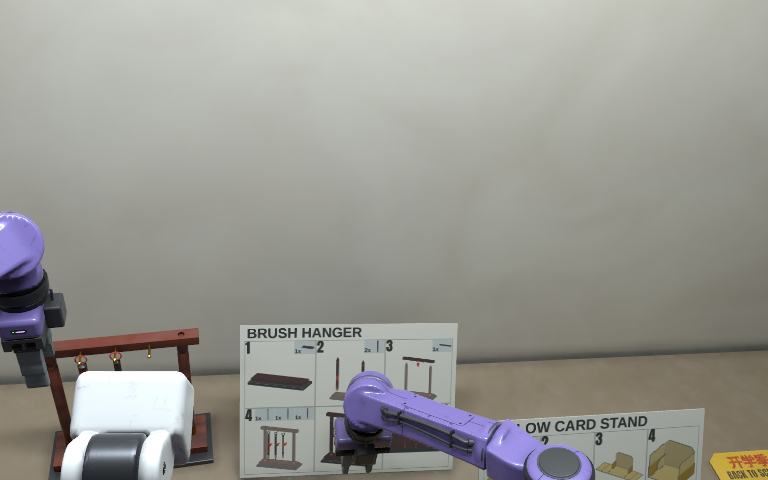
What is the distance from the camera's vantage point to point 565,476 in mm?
925

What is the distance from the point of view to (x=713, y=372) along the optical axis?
174.9cm

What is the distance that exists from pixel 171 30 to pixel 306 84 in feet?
0.764

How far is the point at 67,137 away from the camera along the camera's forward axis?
122.2 cm

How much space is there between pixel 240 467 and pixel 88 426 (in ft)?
2.805

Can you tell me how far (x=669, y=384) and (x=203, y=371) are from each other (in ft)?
3.560

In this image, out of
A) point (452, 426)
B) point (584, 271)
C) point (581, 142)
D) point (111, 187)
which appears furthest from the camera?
point (584, 271)

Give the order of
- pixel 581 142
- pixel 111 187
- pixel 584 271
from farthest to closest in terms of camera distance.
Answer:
pixel 584 271 → pixel 581 142 → pixel 111 187

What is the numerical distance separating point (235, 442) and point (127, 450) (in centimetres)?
95.7

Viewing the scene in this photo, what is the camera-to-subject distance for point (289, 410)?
4.535ft

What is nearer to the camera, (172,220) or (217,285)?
(172,220)

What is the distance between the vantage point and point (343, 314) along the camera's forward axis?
1.561 metres

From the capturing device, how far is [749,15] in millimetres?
1274

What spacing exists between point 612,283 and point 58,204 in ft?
3.821

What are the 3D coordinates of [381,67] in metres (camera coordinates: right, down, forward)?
(-0.004, -0.295, 1.230)

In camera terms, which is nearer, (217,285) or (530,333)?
(217,285)

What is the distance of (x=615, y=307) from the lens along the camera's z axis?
5.496 ft

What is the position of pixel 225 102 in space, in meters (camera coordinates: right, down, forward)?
(-0.271, -0.235, 1.226)

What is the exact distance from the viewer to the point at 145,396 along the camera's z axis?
590 millimetres

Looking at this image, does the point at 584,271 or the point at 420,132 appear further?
the point at 584,271

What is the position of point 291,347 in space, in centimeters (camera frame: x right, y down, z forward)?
(-17.6, 20.5, 136.8)

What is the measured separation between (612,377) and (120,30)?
1294mm

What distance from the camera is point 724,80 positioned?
4.421 feet
